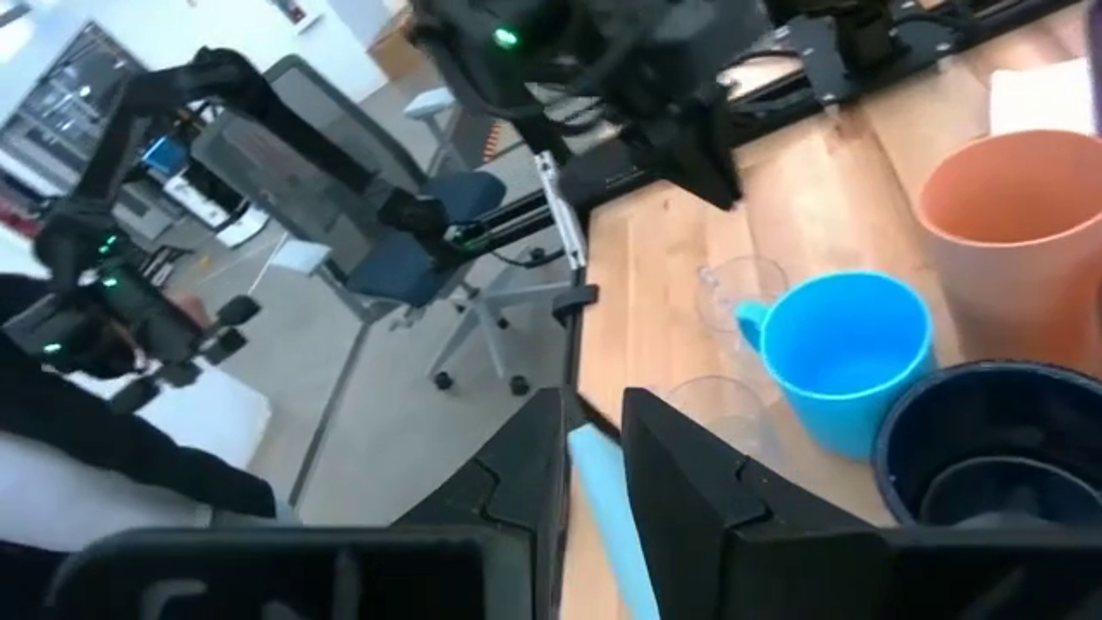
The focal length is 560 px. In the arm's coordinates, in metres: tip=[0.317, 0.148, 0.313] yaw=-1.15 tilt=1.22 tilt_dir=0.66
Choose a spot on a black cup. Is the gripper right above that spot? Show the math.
Black cup: at (989, 440)
Going straight down, the gripper lands: below the image
Error right in the image: about 0.097 m
Error up in the image: about 0.090 m
Image right, in the arm's axes = (cos(yaw), sin(yaw)) = (cos(-1.15), sin(-1.15)) = (0.408, -0.913)
Image up, in the arm's axes = (-sin(yaw), cos(yaw)) = (0.913, 0.408)
Move = error right * image right + error up * image up = 0.097 * (0.408, -0.913) + 0.090 * (0.913, 0.408) = (0.122, -0.052) m
Goal = tip + move = (0.317, 0.148) + (0.122, -0.052) = (0.439, 0.096) m
Distance to move = sqrt(0.122^2 + (-0.052)^2) = 0.133 m
Lined up (within 0.02 m)? 0.133 >= 0.02, so no
